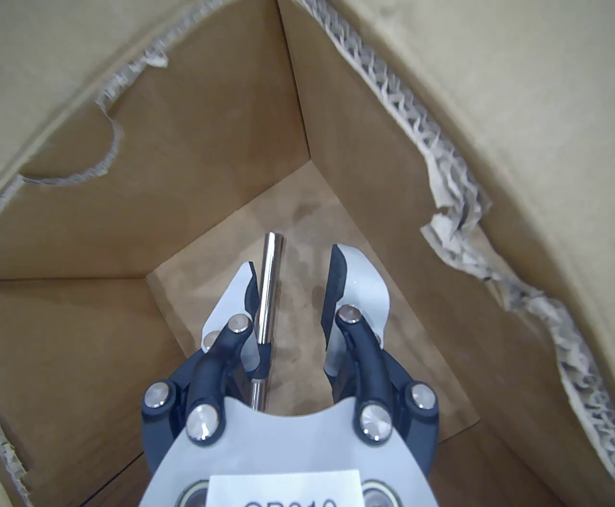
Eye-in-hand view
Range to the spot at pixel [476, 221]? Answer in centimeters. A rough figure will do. Approximately 7 centimeters.
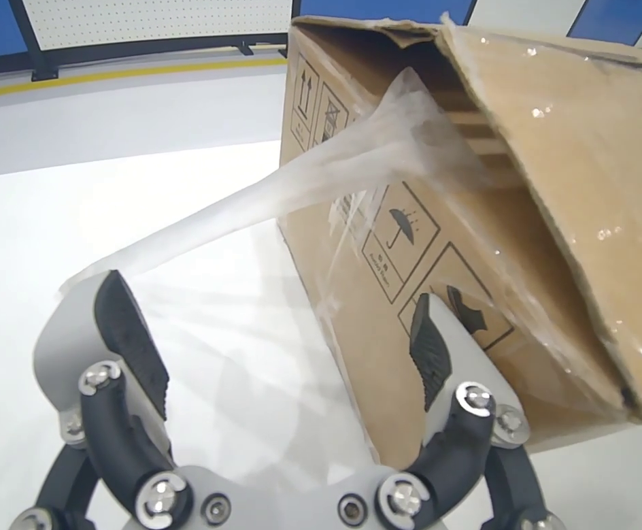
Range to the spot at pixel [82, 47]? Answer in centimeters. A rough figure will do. Approximately 166 centimeters.
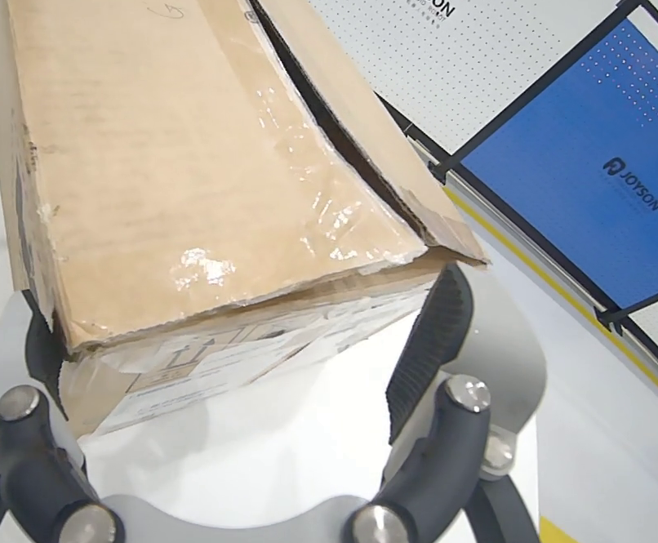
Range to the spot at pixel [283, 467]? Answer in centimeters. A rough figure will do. Approximately 29 centimeters.
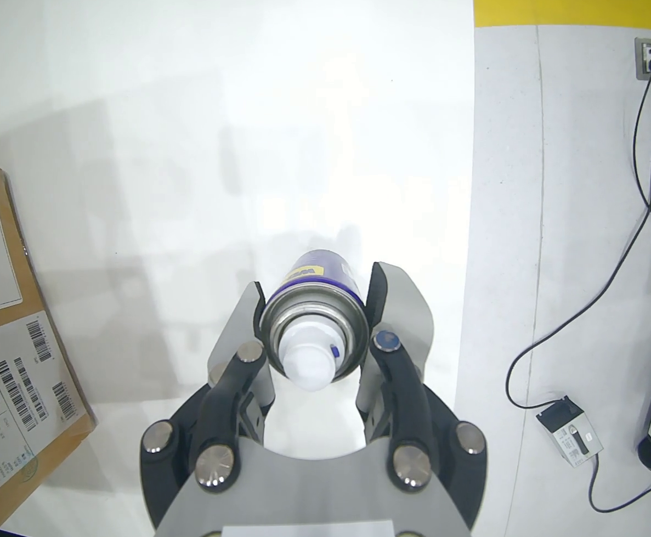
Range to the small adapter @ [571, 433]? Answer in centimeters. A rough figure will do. Approximately 78 centimeters.
